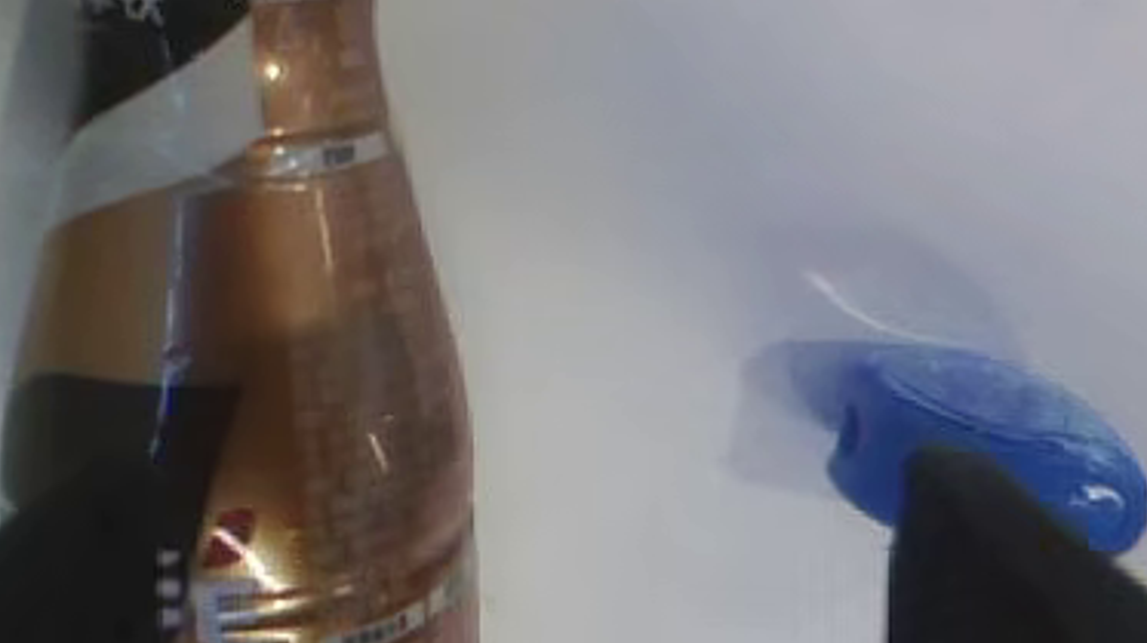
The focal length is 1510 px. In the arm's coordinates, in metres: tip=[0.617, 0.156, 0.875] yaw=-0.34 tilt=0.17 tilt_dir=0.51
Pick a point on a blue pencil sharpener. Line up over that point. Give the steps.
Blue pencil sharpener: pixel (991, 423)
Going straight down, the gripper lands at: (443, 209)
Gap right in the image ≈ 0.072 m
Gap up in the image ≈ -0.023 m
Image right, in the arm's axes = (cos(yaw), sin(yaw)) = (cos(-0.34), sin(-0.34)) = (0.943, -0.333)
Image up, in the arm's axes = (-sin(yaw), cos(yaw)) = (0.333, 0.943)
Move = gap right · image right + gap up · image up = 0.072 · (0.943, -0.333) + (-0.023) · (0.333, 0.943) = (0.060, -0.046) m
New position = tip + move = (0.617, 0.156) + (0.060, -0.046) = (0.677, 0.110) m
Distance to move = √(0.060² + (-0.046)²) = 0.076 m
Already lined up (within 0.02 m)? 0.076 ≥ 0.02, so no
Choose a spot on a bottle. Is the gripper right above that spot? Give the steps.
Bottle: pixel (269, 299)
Going straight down, the gripper lands at: (443, 209)
Gap right in the image ≈ -0.023 m
Gap up in the image ≈ 0.005 m (as if seen from straight overhead; perspective puts the point's pixel below the landing spot)
Image right, in the arm's axes = (cos(yaw), sin(yaw)) = (cos(-0.34), sin(-0.34)) = (0.943, -0.333)
Image up, in the arm's axes = (-sin(yaw), cos(yaw)) = (0.333, 0.943)
Move = gap right · image right + gap up · image up = -0.023 · (0.943, -0.333) + 0.005 · (0.333, 0.943) = (-0.020, 0.012) m
New position = tip + move = (0.617, 0.156) + (-0.020, 0.012) = (0.597, 0.168) m
Distance to move = √((-0.020)² + 0.012²) = 0.023 m
Lined up (within 0.02 m)? 0.023 ≥ 0.02, so no
